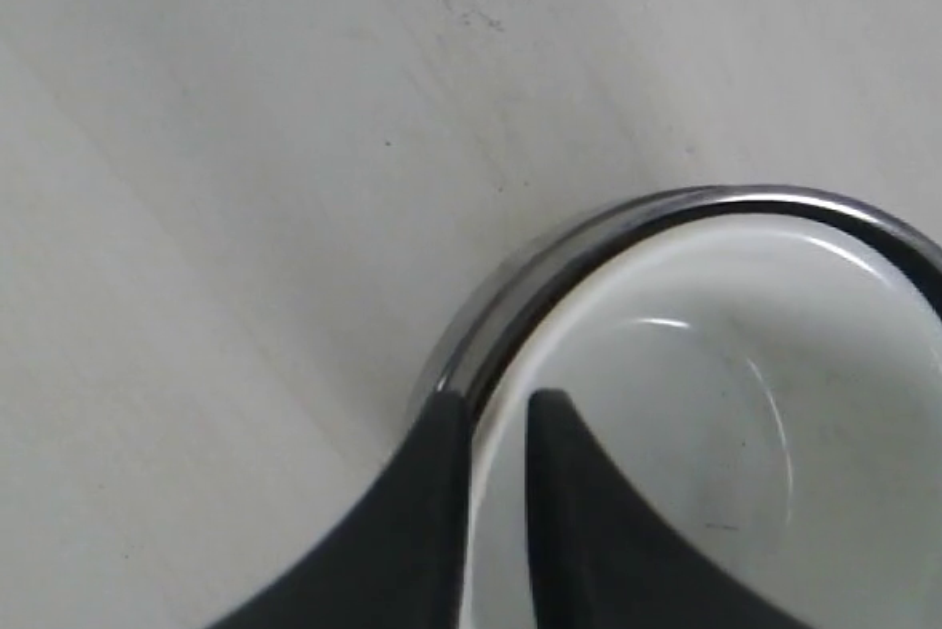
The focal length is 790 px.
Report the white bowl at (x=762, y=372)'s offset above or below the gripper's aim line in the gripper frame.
down 35 mm
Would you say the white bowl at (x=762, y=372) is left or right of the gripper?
right
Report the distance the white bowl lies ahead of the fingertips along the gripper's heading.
82 mm
